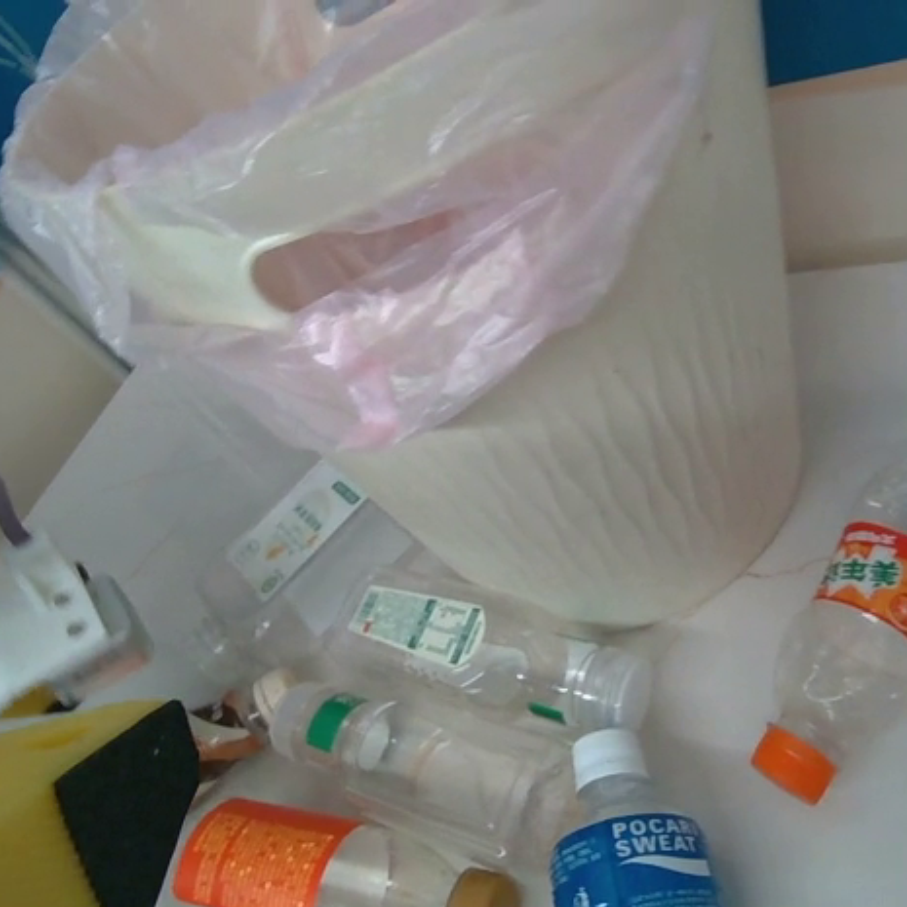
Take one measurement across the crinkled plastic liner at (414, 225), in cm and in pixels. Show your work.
Physical size ≈ 17.9 cm
Endpoints: (12, 225), (636, 225)
Size in pixels = 636 - 12 = 624 px
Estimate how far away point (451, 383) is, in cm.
20.8
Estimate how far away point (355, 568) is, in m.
0.435
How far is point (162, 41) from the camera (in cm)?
32.3
